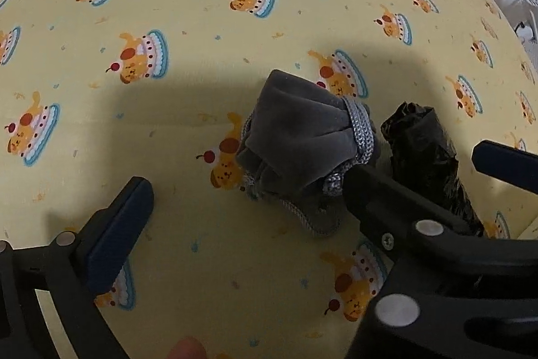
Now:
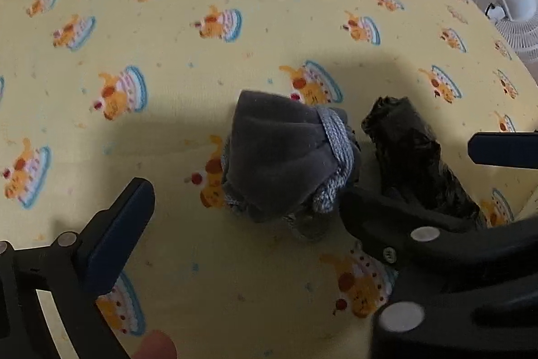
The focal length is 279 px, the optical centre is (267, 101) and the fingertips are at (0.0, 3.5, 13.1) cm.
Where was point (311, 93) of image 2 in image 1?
[337, 83]
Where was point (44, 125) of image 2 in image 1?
[57, 81]
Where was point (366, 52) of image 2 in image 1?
[397, 51]
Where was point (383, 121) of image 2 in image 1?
[407, 131]
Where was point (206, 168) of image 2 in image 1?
[220, 146]
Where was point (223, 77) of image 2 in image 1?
[249, 55]
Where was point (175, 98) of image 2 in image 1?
[197, 69]
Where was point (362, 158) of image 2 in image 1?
[381, 153]
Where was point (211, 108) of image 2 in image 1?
[233, 85]
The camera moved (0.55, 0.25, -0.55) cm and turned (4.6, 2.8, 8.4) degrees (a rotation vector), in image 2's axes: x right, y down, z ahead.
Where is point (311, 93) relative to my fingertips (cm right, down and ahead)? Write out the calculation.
Match in image 1: (337, 83)
Lens distortion: too large to triangulate
Depth ≈ 16.7 cm
Right of the camera = (x - centre x) × depth / focal length = (311 - 267) × 16.7 / 279 = 2.6 cm
Down from the camera = (y - centre y) × depth / focal length = (93 - 101) × 16.7 / 279 = -0.5 cm
Offset = (right, down, depth) - fingertips = (2.6, -0.5, 16.7) - (0.0, 3.5, 13.1) = (2.6, -4.0, 3.6) cm
Between the fingers? no
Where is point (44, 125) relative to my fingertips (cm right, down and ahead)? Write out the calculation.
Match in image 1: (57, 81)
Lens distortion: too large to triangulate
Depth ≈ 12.5 cm
Right of the camera ≈ -13.1 cm
Down from the camera ≈ 1.4 cm
Offset = (right, down, depth) - fingertips = (-13.1, 1.4, 12.5) - (0.0, 3.5, 13.1) = (-13.1, -2.1, -0.6) cm
Between the fingers? no
